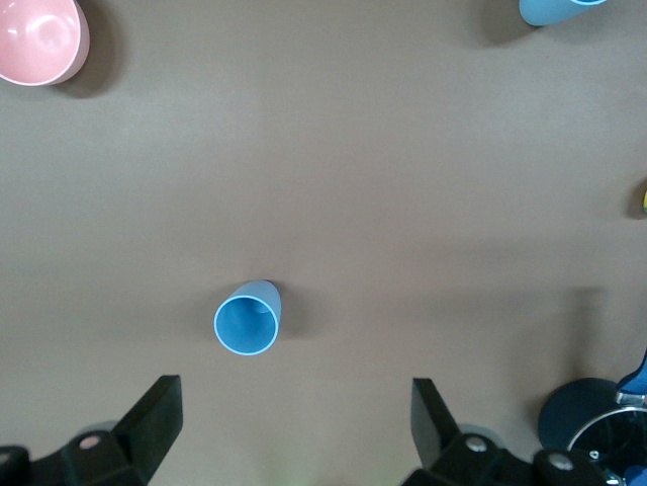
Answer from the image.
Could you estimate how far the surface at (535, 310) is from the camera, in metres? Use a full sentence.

From where the picture was taken, the surface at (535, 310) is about 0.578 m away.

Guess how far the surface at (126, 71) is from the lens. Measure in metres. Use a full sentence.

Relative to the camera, the surface at (126, 71) sits at a depth of 0.513 m.

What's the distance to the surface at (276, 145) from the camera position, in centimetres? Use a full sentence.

The surface at (276, 145) sits 53.1 cm from the camera.

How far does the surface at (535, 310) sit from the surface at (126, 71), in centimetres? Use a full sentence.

The vector from the surface at (126, 71) to the surface at (535, 310) has a length of 66.4 cm.

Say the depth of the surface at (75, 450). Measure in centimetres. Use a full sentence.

From the viewpoint of this photo, the surface at (75, 450) is 10.1 cm away.

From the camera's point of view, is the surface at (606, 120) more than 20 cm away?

yes

